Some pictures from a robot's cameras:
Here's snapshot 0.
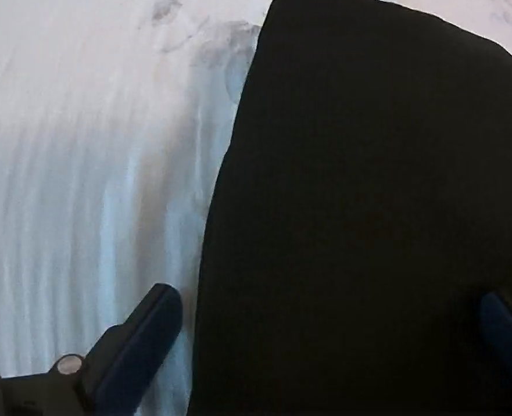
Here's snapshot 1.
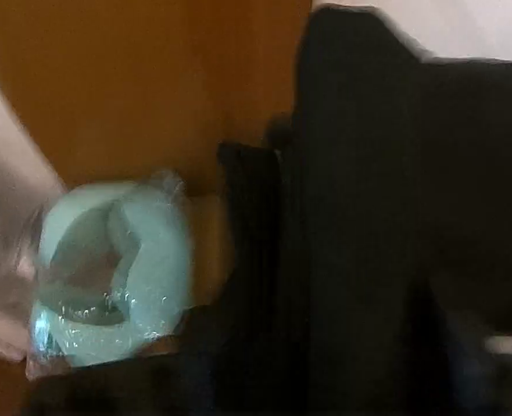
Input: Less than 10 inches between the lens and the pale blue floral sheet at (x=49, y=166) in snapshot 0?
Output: yes
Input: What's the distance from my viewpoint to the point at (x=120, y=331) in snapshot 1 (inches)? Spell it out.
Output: seventeen inches
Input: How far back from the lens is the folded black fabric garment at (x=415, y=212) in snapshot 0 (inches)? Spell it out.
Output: five inches
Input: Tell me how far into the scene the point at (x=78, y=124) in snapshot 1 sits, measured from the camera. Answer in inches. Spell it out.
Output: eighteen inches
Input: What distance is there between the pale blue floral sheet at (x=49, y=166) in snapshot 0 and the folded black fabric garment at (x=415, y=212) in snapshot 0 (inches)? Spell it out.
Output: six inches
